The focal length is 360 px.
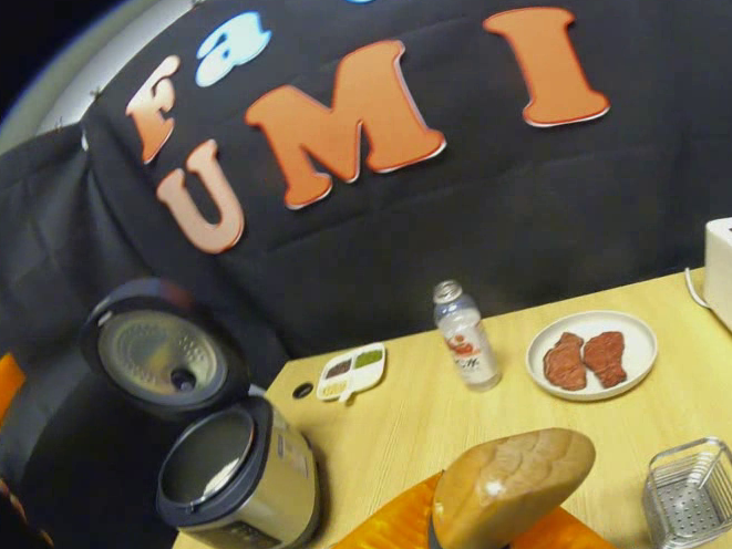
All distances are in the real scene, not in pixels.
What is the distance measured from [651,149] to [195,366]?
0.851 metres

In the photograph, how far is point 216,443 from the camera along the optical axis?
447 mm

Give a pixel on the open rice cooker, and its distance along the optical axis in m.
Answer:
(240,483), 0.304 m

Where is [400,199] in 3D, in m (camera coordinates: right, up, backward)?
(0.061, 0.166, -0.676)

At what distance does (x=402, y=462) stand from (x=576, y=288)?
514 mm

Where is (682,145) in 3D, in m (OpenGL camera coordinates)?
(0.550, 0.310, -0.418)

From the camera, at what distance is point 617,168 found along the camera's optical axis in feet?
1.637

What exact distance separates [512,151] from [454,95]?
6.23 inches

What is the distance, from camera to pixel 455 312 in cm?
46.5

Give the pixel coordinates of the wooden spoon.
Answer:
(512, 490)

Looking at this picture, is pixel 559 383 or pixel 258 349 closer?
pixel 559 383

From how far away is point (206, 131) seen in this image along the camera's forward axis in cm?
73.1

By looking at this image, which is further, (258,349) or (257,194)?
(258,349)

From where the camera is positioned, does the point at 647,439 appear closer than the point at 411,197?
Yes

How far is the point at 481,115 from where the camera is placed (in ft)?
1.811

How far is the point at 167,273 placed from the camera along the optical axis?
39.43 inches

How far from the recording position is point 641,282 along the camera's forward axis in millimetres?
551

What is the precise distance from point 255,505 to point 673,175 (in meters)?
0.873

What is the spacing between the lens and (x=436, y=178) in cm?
63.3
